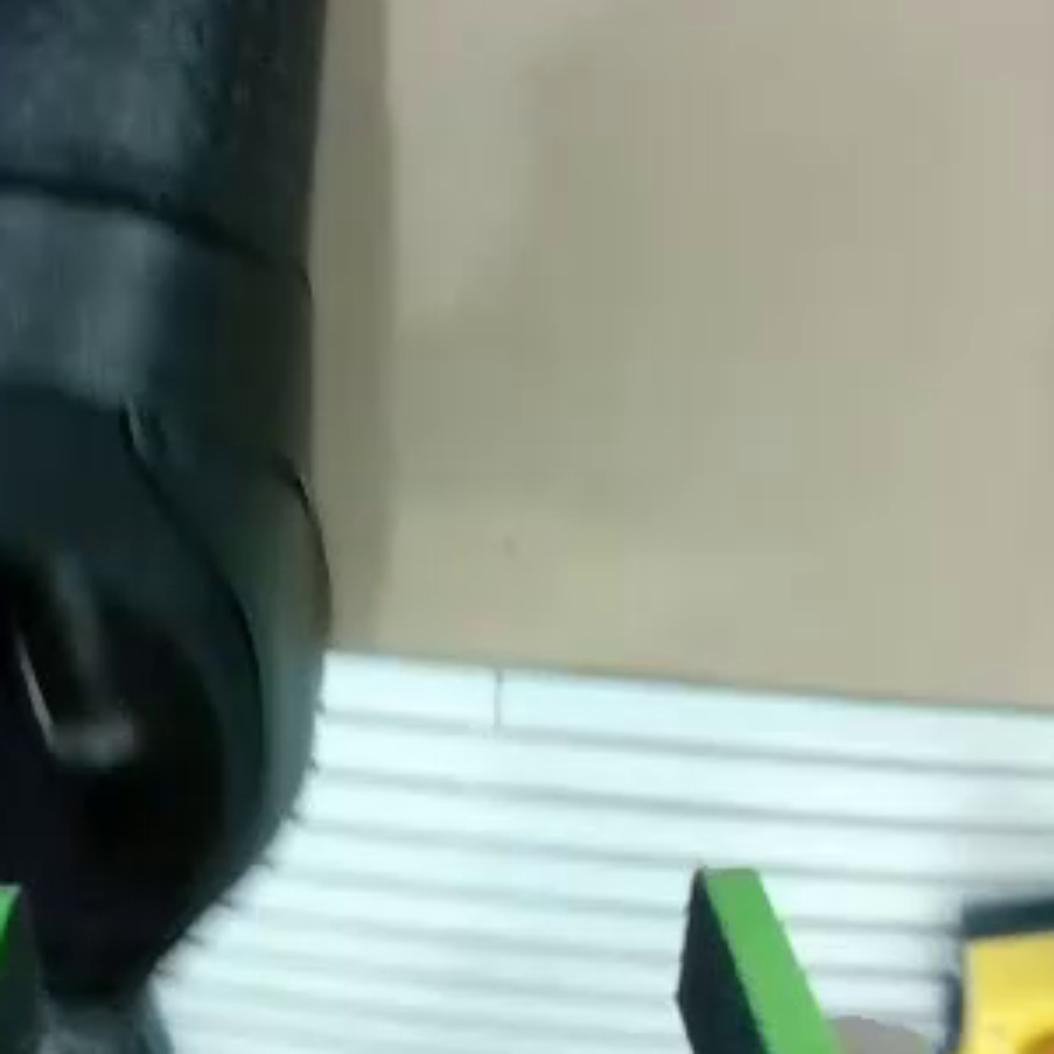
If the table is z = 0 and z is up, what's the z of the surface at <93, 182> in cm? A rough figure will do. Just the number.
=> 7
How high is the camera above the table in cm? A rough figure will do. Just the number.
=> 20
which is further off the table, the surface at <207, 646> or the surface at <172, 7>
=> surface at <207, 646>
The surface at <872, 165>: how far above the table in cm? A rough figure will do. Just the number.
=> 0
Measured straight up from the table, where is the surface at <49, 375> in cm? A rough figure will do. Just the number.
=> 9
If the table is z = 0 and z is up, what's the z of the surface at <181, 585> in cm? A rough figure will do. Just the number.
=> 9
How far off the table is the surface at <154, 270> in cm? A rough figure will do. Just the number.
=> 7
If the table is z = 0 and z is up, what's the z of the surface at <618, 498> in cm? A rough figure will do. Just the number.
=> 0
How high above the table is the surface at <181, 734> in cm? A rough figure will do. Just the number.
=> 9
